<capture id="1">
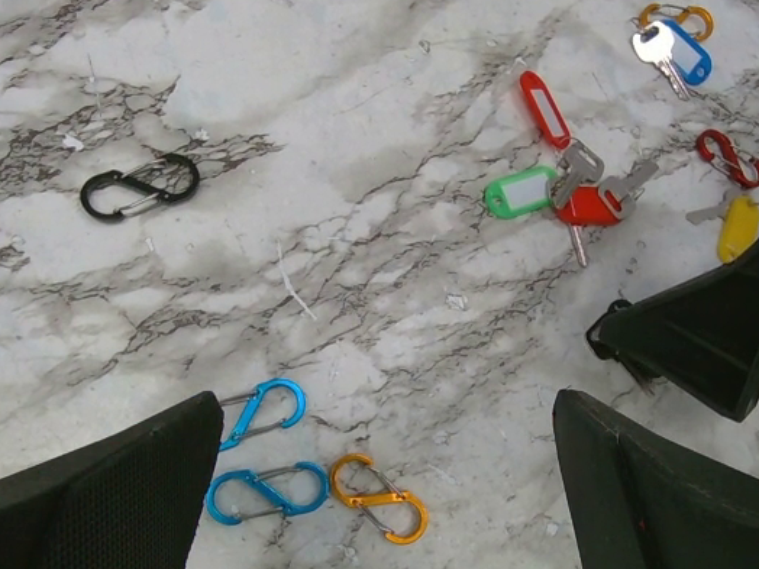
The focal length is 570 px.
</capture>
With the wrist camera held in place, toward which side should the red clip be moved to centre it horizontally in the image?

left

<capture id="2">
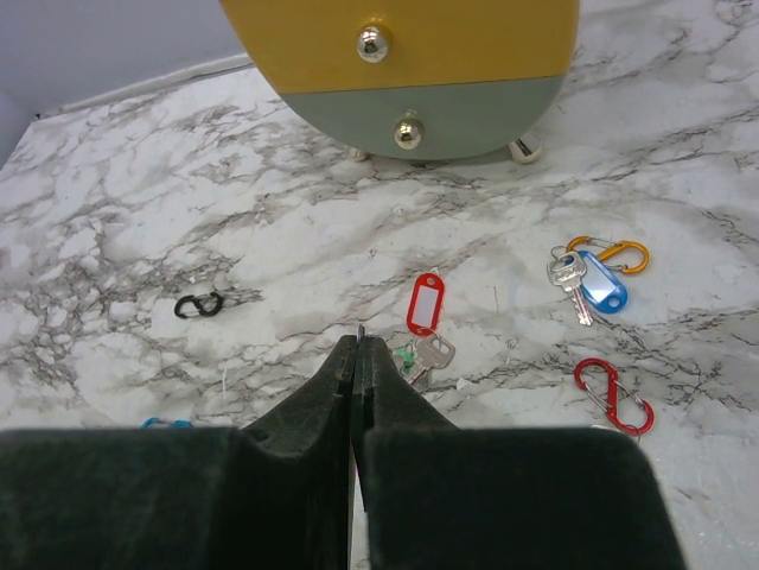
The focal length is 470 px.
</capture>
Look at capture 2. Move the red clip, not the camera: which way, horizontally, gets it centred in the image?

left

